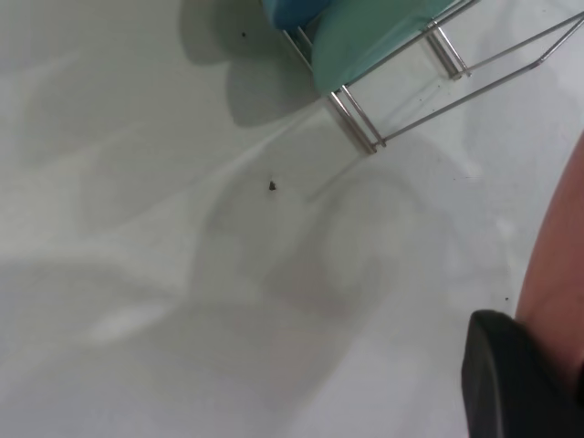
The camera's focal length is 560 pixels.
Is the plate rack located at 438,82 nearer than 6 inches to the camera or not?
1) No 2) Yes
1) No
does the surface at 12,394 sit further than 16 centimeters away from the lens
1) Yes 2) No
1) Yes
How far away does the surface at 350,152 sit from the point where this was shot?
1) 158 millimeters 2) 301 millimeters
2) 301 millimeters
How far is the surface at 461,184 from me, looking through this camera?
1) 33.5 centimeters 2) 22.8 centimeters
1) 33.5 centimeters
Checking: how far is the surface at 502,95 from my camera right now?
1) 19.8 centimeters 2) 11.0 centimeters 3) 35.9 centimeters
3) 35.9 centimeters
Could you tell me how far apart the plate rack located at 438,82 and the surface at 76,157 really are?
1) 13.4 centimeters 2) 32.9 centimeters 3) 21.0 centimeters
3) 21.0 centimeters
